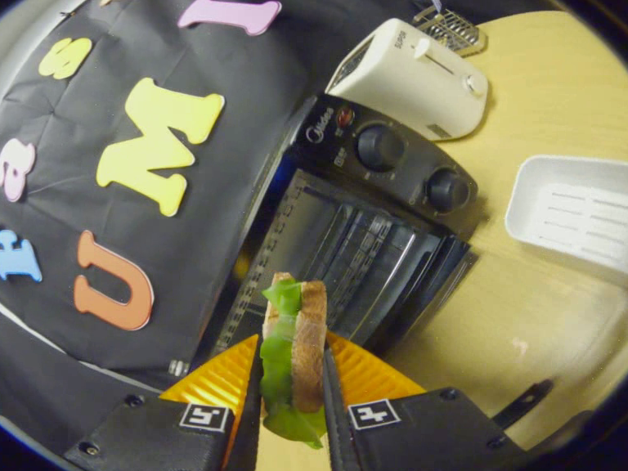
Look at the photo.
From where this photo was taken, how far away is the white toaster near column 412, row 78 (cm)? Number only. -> 20.9
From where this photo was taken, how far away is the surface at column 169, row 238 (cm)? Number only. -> 61.2
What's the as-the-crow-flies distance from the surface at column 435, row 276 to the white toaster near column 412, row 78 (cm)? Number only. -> 21.9
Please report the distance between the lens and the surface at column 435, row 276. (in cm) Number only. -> 21.8
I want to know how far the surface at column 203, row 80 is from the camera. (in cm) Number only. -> 50.3
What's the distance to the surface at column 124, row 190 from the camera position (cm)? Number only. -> 56.1
